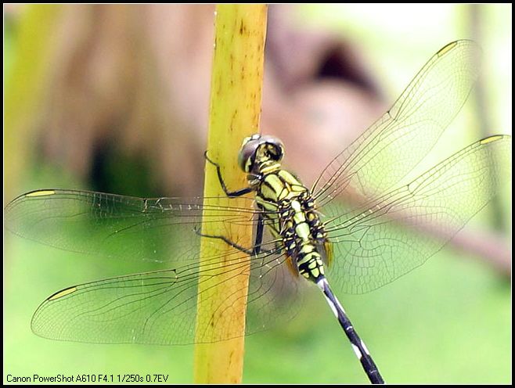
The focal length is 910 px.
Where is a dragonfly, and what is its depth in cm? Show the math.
Location: (282, 224)
Opposite edges: (36, 310), (509, 149)
Size in the image = √((509 − 36)² + (310 − 149)²) = 500 px
True size ≈ 7.0 cm
Distance = focal length × true size ÷ size in the image = 910 × 7.0 ÷ 500 = 12.7 cm
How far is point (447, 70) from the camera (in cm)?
13.7
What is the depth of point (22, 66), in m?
0.167
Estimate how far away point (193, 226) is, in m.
0.121
